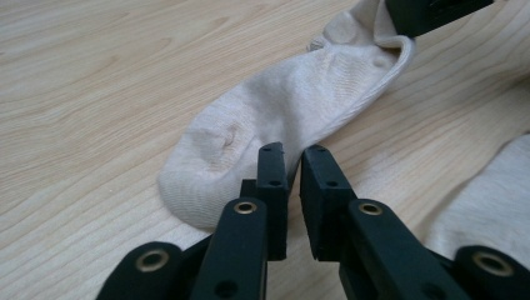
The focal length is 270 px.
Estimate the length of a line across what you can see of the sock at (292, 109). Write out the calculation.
True span ~ 13.0 cm
Opposite edges: (162, 200), (398, 36)
Span in pixels = sqrt((398 - 162)**2 + (200 - 36)**2) = 287 px
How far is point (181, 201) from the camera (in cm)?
10.7
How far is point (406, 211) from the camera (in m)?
0.121
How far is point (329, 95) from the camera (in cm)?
11.0
